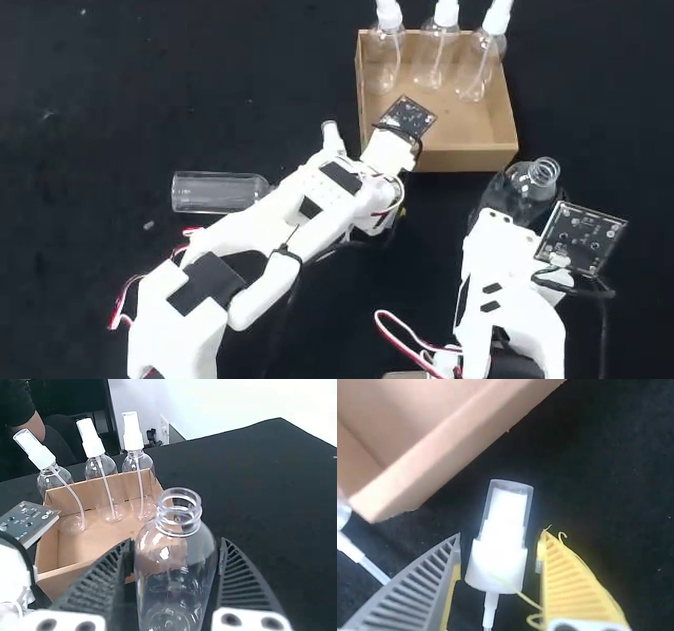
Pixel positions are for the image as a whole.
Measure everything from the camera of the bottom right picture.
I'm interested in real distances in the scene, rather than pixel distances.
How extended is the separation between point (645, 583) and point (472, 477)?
0.093m

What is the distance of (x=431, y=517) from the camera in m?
0.126

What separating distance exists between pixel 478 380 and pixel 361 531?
8.5cm

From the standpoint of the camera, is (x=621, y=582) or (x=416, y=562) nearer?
(x=416, y=562)

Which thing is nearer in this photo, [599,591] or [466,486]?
[599,591]

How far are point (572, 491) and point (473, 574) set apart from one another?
2.31 inches

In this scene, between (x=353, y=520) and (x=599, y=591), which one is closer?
(x=599, y=591)

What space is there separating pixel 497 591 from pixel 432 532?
0.040m

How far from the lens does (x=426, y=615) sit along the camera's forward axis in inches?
3.37

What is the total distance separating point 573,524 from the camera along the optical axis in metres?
0.132

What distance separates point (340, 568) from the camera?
12.3 centimetres

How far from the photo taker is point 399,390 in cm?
12.5

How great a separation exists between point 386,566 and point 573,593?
80 mm

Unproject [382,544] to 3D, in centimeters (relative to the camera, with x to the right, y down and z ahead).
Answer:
(-5.4, 1.7, 12.4)

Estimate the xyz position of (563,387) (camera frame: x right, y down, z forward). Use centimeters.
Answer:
(2.6, -5.4, 13.0)

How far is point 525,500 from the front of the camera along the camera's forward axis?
4.27 inches

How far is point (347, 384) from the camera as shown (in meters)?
0.125

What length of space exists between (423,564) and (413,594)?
15mm

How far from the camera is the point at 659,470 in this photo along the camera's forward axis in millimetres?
136

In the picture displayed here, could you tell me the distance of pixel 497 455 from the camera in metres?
0.129

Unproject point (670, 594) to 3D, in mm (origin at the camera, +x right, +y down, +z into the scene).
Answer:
(76, 41, 136)
